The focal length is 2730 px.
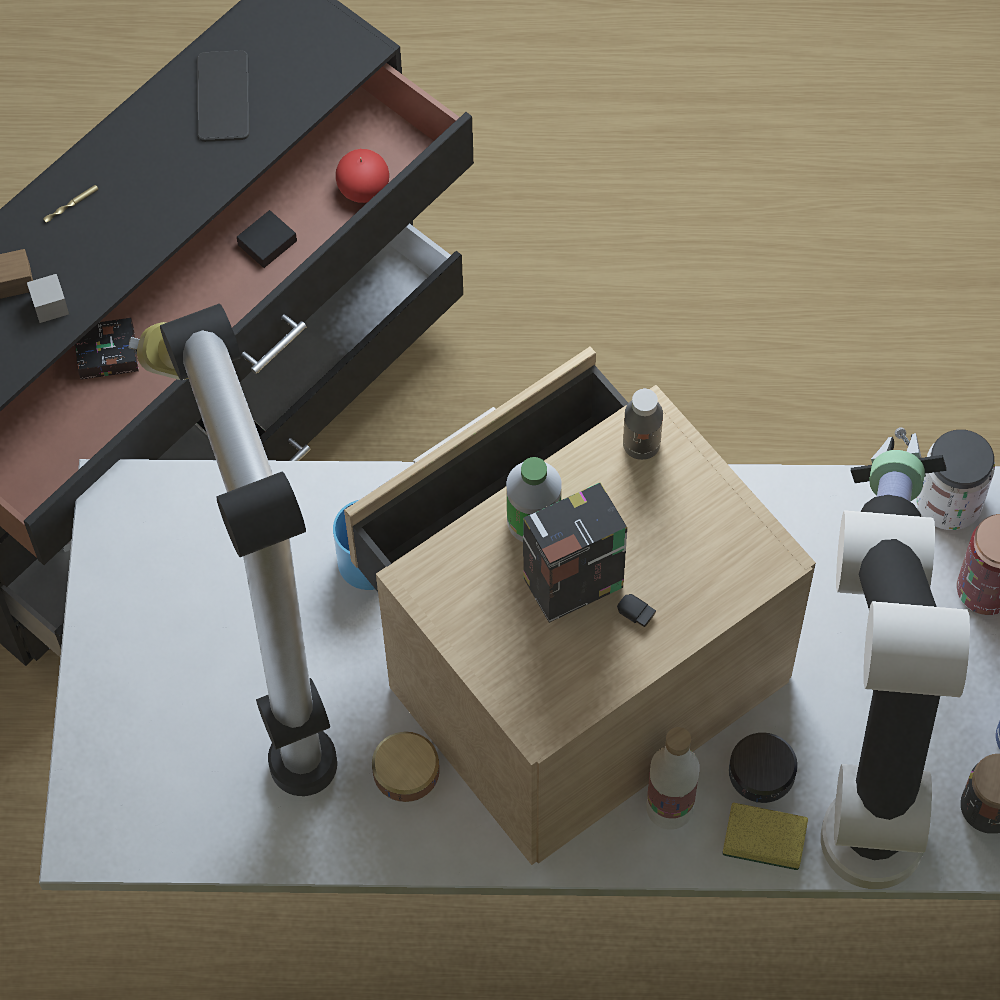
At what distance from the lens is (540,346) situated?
4.497 meters

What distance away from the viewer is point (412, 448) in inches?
173.75

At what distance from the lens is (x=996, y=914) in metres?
4.049

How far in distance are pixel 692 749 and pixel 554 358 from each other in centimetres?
115.5

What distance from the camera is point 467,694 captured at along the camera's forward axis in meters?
3.187

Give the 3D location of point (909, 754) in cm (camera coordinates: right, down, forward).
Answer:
(47.7, 29.7, 318.4)

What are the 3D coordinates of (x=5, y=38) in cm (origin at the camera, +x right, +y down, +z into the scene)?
(-86.7, -80.9, 479.0)

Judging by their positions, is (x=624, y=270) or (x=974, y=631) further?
(x=624, y=270)

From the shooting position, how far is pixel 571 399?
342.4cm

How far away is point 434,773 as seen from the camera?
3446mm

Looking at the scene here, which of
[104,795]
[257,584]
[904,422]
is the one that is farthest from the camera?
[904,422]

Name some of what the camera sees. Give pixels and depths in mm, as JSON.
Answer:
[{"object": "box", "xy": [574, 552], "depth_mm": 3063}, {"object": "can", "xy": [405, 766], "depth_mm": 3449}]

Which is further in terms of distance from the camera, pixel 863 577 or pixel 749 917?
pixel 749 917

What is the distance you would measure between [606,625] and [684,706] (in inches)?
7.36

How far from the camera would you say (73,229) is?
379.8 cm

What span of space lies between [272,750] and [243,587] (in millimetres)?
252

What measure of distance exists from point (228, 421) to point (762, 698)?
958 mm

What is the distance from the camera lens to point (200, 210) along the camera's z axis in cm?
381.0
